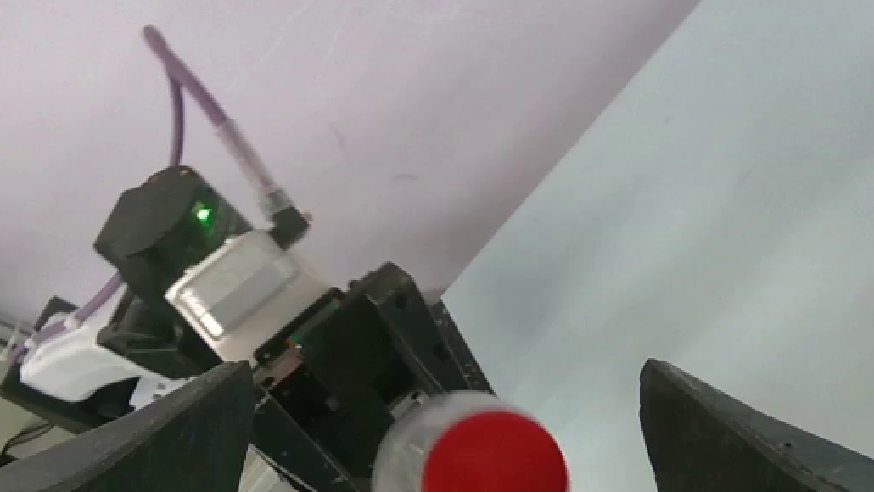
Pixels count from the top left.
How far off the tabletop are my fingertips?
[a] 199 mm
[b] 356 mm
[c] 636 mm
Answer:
[b] 356 mm
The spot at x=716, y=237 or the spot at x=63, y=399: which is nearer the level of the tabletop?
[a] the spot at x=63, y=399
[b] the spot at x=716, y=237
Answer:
[b] the spot at x=716, y=237
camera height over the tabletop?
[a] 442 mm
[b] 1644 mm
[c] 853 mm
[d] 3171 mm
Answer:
[a] 442 mm
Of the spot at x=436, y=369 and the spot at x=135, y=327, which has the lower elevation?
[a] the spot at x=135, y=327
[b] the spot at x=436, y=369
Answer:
[b] the spot at x=436, y=369
